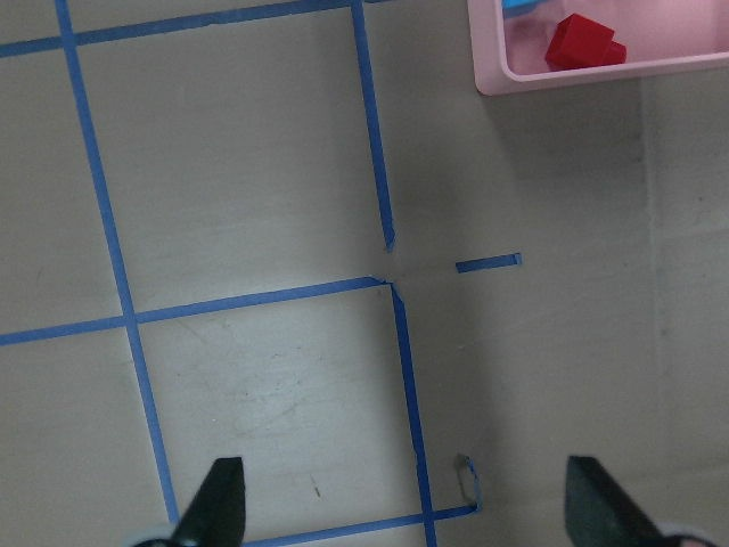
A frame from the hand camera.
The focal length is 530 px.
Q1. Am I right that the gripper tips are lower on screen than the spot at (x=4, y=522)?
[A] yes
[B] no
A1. B

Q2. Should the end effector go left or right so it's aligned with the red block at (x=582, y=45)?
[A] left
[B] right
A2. B

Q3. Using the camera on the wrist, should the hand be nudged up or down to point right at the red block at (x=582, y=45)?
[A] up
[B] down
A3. A

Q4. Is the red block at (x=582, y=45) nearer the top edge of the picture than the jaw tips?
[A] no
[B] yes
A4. B

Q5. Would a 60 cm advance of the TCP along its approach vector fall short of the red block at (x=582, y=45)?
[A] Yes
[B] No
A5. B

